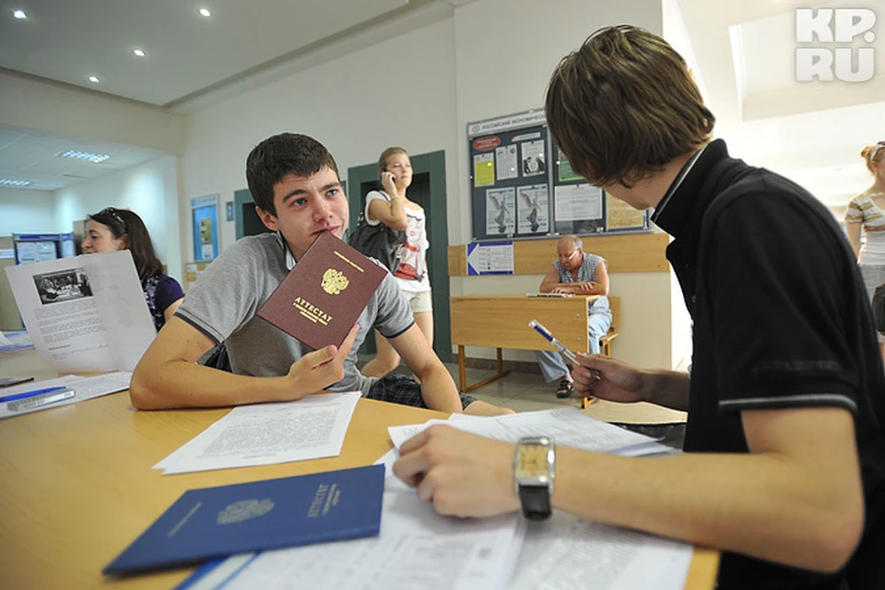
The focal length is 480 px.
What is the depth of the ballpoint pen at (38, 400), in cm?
100.1
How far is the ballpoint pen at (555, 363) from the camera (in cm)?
92.7
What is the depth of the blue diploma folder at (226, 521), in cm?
47.8
